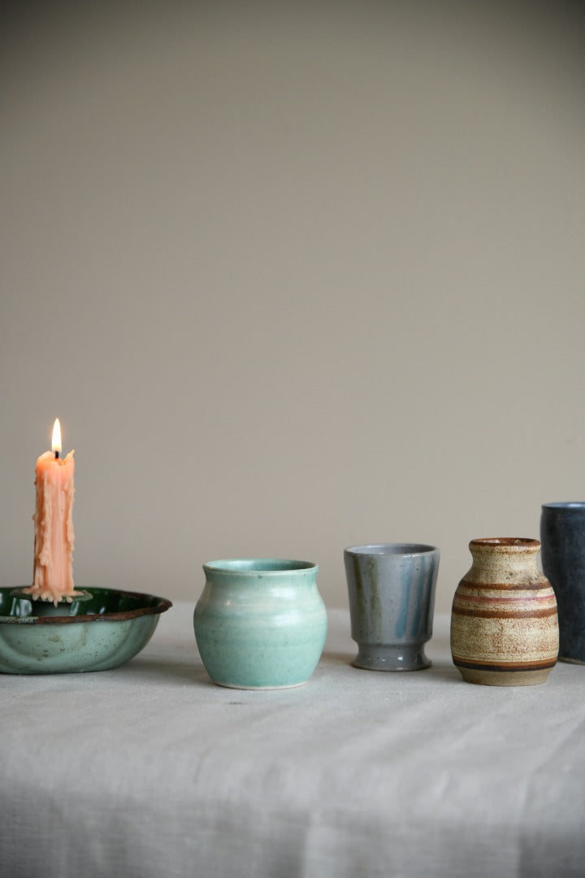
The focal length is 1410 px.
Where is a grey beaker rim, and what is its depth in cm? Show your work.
Position in the image: (391, 549)
Endpoints: (344, 549), (438, 549)
Span in the image = 438 − 344 = 94 px
Physical span ≈ 6.1 cm
Depth = focal length × physical span ÷ span in the image = 1410 × 6.1 ÷ 94 = 91.5 cm
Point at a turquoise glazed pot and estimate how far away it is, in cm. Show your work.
Position in the image: (260, 623)
Endpoints: (254, 688), (266, 558)
Span in the image = √((266 − 254)² + (688 − 558)²) = 131 px
Physical span ≈ 7.6 cm
Depth = focal length × physical span ÷ span in the image = 1410 × 7.6 ÷ 131 = 81.8 cm
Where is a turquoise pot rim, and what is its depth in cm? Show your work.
Position in the image: (262, 567)
Endpoints: (203, 567), (318, 567)
Span in the image = 318 − 203 = 115 px
Physical span ≈ 7.2 cm
Depth = focal length × physical span ÷ span in the image = 1410 × 7.2 ÷ 115 = 88.3 cm
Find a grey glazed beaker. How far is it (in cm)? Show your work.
Position in the image: (391, 603)
Endpoints: (390, 670), (392, 542)
Span in the image = √((392 − 390)² + (670 − 542)²) = 128 px
Physical span ≈ 7.9 cm
Depth = focal length × physical span ÷ span in the image = 1410 × 7.9 ÷ 128 = 87.0 cm
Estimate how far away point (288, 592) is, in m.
0.830
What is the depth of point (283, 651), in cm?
81.9
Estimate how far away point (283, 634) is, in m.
0.817
